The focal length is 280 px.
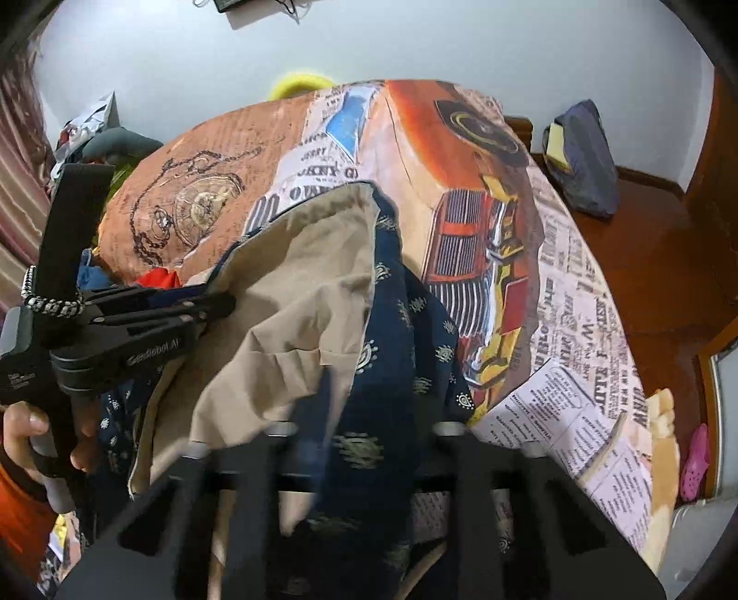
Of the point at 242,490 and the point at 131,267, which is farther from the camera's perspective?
the point at 131,267

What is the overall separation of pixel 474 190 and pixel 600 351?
0.207m

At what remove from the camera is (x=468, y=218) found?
0.849 feet

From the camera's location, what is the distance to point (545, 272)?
21.6cm

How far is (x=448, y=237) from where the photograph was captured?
254 mm

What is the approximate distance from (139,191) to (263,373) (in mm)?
458

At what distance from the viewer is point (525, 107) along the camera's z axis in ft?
2.665

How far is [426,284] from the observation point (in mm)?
236

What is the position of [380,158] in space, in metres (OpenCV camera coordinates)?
(0.022, -0.161, 0.283)

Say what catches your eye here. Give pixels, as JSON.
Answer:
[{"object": "dark bag", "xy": [586, 156]}, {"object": "pale wall", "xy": [415, 41]}, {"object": "navy patterned garment", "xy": [406, 323]}]

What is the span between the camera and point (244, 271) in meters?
0.205

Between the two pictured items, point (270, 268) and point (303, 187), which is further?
point (303, 187)

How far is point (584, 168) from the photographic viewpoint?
0.732 meters

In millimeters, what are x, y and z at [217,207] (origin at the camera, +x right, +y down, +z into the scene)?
(-210, -145, 367)

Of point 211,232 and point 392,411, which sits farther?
point 211,232

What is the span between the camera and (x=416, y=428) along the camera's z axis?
8.6cm

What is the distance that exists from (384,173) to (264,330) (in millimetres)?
211

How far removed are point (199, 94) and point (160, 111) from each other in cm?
27.0
